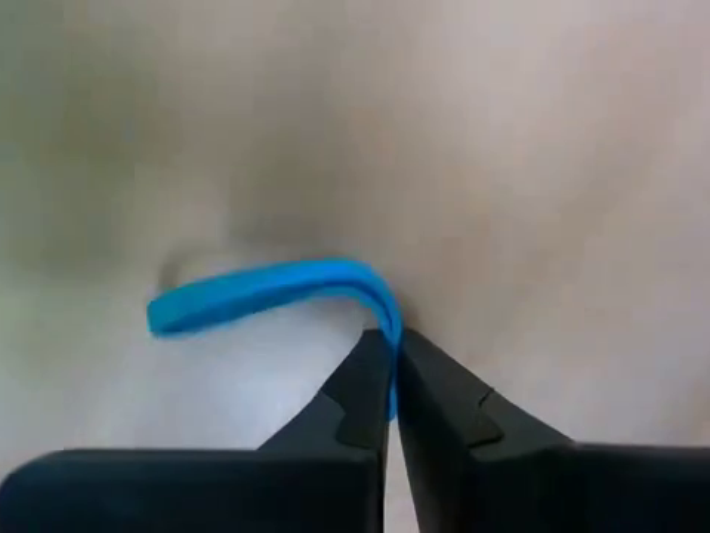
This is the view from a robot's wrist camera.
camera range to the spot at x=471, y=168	3.7 in
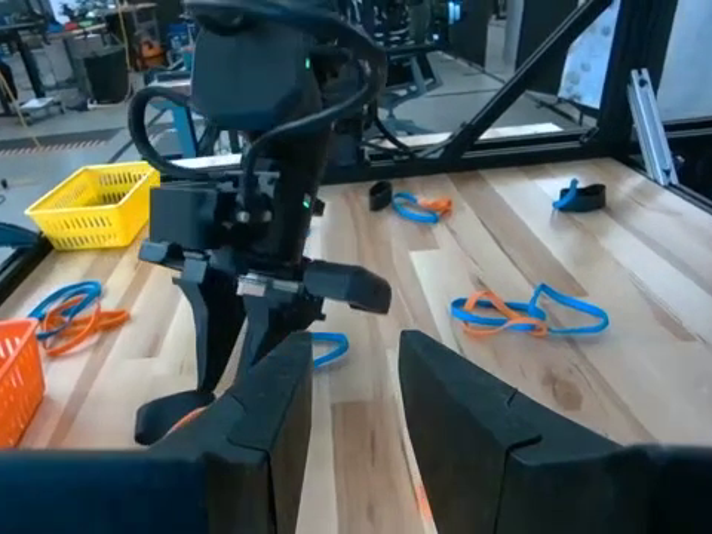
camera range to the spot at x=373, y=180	26.1 in
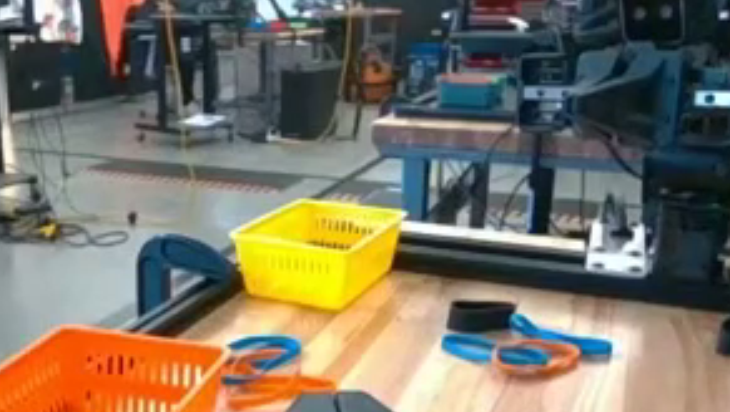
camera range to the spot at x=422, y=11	206.0 in
